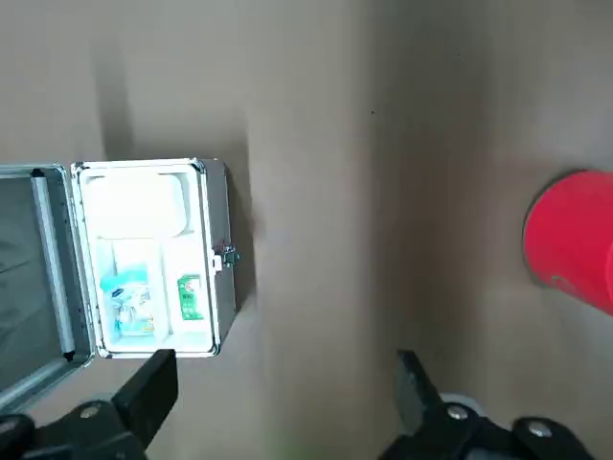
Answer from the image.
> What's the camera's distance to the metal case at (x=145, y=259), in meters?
0.486 m.
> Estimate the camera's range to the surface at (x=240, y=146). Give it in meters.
0.544 m.
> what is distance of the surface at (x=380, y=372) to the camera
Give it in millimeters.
609 mm.
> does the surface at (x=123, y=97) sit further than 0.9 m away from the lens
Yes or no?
No.
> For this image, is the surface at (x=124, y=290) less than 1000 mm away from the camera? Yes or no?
Yes.
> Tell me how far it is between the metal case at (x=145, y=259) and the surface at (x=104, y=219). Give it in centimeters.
7.0 cm.
